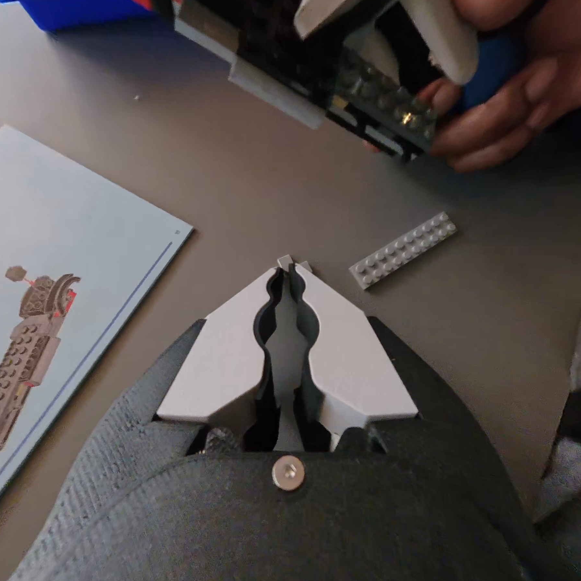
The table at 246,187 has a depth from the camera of 0.167 m.
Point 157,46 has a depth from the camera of 0.186 m.
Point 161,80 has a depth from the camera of 0.179 m.
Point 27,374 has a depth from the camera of 0.123 m.
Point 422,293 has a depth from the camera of 0.164 m.
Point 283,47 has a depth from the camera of 0.080 m.
